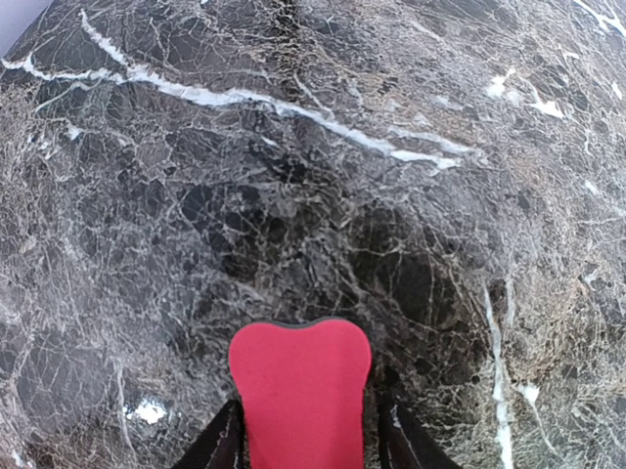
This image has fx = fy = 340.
Which is further off, the spot at pixel (544, 177) or the spot at pixel (41, 47)?
A) the spot at pixel (41, 47) B) the spot at pixel (544, 177)
A) the spot at pixel (41, 47)
What distance separates the spot at pixel (386, 32) from the camera?
A) 13 cm B) 47 cm C) 25 cm
A) 13 cm
The spot at pixel (250, 90) is how far from the camera?
A) 12 cm B) 20 cm C) 32 cm
A) 12 cm
Depth reading at the spot at pixel (43, 408)?
A) 10 cm B) 19 cm
A) 10 cm
